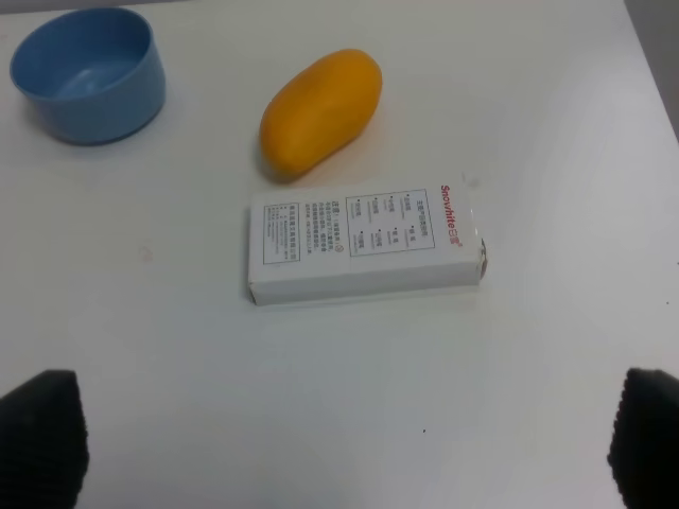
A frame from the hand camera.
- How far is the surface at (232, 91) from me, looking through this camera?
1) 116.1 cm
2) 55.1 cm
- 2
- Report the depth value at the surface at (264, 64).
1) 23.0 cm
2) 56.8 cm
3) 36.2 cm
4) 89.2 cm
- 2
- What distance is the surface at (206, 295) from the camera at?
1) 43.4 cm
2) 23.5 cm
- 1
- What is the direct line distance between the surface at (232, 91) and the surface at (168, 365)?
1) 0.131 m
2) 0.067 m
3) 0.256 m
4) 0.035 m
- 3
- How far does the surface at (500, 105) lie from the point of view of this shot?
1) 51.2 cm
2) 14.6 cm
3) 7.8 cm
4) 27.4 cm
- 1
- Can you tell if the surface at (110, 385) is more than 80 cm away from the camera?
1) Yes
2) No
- 2
